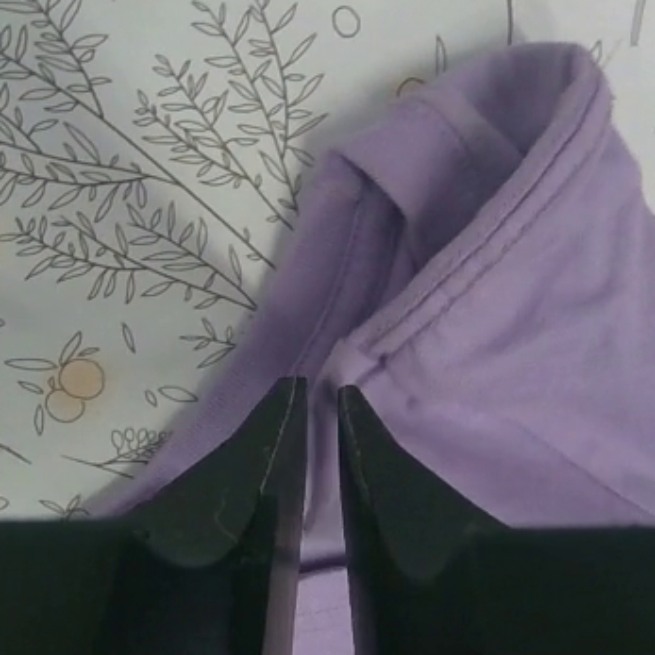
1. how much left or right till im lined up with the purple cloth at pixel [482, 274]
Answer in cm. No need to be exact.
3 centimetres right
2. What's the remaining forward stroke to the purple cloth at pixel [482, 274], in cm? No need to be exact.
2 centimetres
